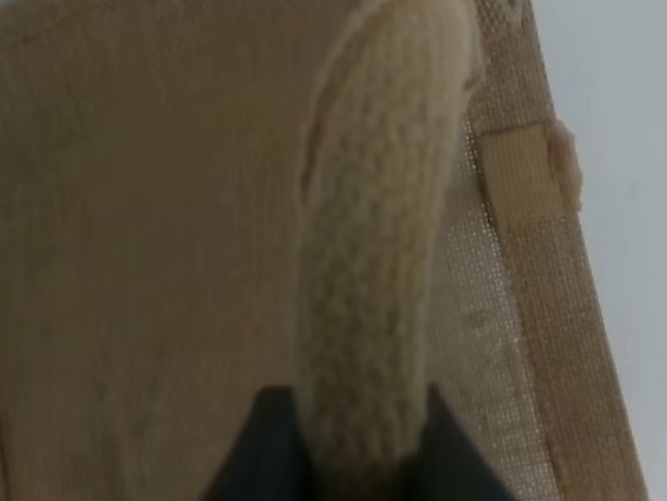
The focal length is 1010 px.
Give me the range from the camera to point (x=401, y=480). 4.0 inches.
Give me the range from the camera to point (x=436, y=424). 4.2 inches.
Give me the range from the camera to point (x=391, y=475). 3.9 inches.
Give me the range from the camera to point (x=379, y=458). 3.8 inches.
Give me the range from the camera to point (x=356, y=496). 3.9 inches.
